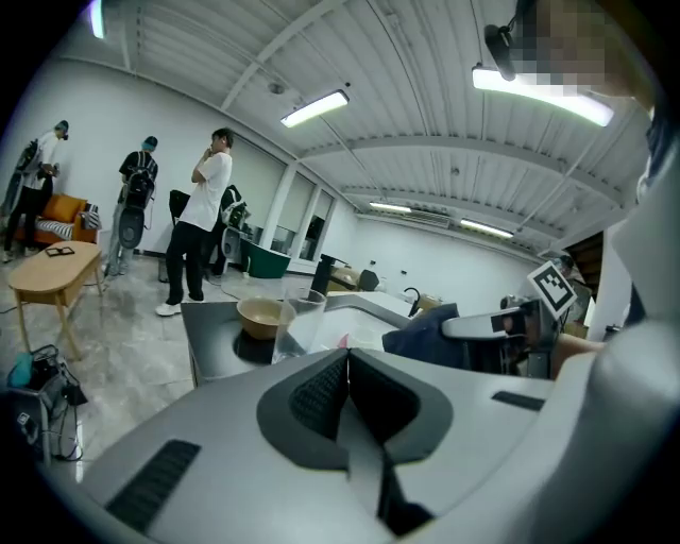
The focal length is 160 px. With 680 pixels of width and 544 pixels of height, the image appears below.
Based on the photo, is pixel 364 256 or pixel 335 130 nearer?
pixel 335 130

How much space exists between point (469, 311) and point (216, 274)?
5.83 m

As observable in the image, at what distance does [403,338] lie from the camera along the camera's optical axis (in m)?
0.20

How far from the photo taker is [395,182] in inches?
132.18

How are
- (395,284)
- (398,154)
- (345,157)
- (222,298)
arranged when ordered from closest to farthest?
1. (222,298)
2. (398,154)
3. (345,157)
4. (395,284)

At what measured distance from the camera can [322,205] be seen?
15.331 ft

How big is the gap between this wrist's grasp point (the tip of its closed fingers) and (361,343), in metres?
0.45

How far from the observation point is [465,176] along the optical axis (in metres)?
2.15

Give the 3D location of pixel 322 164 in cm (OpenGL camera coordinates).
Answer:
(-49.8, 263.1, -352.0)

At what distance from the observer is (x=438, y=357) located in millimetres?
169

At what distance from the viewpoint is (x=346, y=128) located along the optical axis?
2.09 metres

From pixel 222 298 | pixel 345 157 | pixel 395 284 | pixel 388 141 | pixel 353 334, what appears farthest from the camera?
pixel 395 284

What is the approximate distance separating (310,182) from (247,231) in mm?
2156

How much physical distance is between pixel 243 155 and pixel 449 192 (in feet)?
14.16

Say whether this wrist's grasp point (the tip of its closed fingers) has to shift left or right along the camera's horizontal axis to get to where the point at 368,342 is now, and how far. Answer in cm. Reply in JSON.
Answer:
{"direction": "right", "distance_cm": 7.9}

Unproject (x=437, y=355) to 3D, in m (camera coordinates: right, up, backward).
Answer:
(0.118, -0.106, -0.170)

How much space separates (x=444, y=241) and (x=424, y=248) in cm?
61.6

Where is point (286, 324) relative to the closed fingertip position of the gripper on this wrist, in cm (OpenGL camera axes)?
(-8.4, -1.9, -9.4)

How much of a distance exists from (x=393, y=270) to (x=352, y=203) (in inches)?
102.06

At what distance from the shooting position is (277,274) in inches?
132.52

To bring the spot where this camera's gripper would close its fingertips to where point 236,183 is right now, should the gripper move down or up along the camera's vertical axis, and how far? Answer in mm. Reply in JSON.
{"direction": "up", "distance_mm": 1791}

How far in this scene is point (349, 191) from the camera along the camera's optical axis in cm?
443.8

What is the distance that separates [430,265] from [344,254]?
2.90 meters

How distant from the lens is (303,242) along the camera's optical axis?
183.67 inches

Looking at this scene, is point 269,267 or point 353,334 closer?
point 353,334

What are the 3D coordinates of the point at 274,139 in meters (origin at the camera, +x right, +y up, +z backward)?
(-1.382, 2.669, -2.585)

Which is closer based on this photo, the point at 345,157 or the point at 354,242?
the point at 345,157
